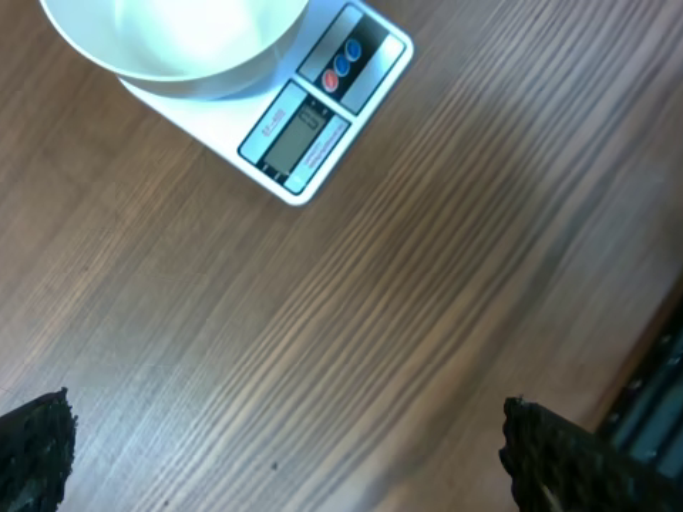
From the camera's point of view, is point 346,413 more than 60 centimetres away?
no
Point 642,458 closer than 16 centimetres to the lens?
no
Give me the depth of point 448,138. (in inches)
The camera is 13.9 inches from point 448,138.
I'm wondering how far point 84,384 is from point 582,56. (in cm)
It's about 44.8 centimetres.
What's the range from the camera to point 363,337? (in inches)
I'd say 13.3 inches.
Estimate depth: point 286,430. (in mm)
Around 327 millimetres.
